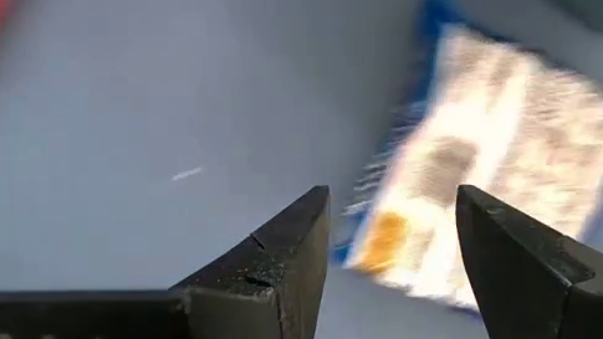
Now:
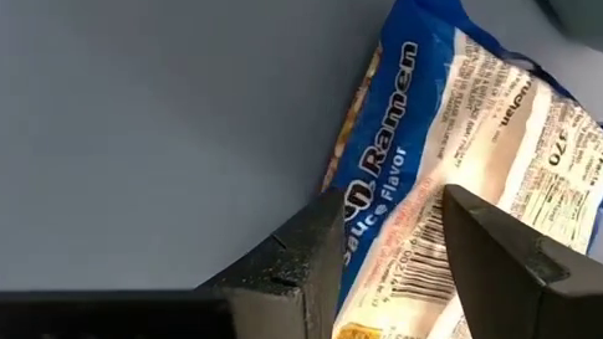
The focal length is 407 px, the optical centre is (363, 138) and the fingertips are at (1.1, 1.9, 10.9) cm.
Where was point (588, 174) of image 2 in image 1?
[597, 133]
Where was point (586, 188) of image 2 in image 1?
[596, 144]
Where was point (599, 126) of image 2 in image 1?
out of view
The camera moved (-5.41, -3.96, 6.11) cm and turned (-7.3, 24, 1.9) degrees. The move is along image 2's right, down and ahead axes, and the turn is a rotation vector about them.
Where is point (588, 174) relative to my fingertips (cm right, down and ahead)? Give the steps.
Same point in image 1: (597, 133)
Lens distortion: small
Without the rotation = (597, 133) rotated by (7.3, -24, -1.9) degrees = (405, 80)
Disparity in x = 405 − 588 = -183 px
Pixels from centre = 405 − 363 = 42 px
Depth = (focal length × move right − pixels from centre × move ahead) / disparity = (407 × (-5.41) − 42 × 6.11) / (-183) = (-2201.87 − 256.62) / (-183) = -2458.49 / (-183) = 13.4 cm
Right of the camera = (x − centre x) × depth / focal length = (588 − 363) × 13.4 / 407 = 7.4 cm
Down from the camera = (y − centre y) × depth / focal length = (174 − 138) × 13.4 / 407 = 1.2 cm
From the fingertips = (right, down, depth) − fingertips = (7.4, 1.2, 13.4) − (1.1, 1.9, 10.9) = (6.3, -0.7, 2.5) cm
Would closing now pinch that exact spot? no
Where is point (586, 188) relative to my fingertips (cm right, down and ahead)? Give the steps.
Same point in image 1: (596, 144)
Lens distortion: small
Without the rotation = (596, 144) rotated by (7.3, -24, -1.9) degrees = (404, 90)
Disparity in x = 404 − 586 = -182 px
Pixels from centre = 404 − 363 = 41 px
Depth = (focal length × move right − pixels from centre × move ahead) / disparity = (407 × (-5.41) − 41 × 6.11) / (-182) = (-2201.87 − 250.51) / (-182) = -2452.38 / (-182) = 13.5 cm
Right of the camera = (x − centre x) × depth / focal length = (586 − 363) × 13.5 / 407 = 7.4 cm
Down from the camera = (y − centre y) × depth / focal length = (188 − 138) × 13.5 / 407 = 1.7 cm
From the fingertips = (right, down, depth) − fingertips = (7.4, 1.7, 13.5) − (1.1, 1.9, 10.9) = (6.3, -0.2, 2.6) cm
Would closing now pinch that exact spot? no
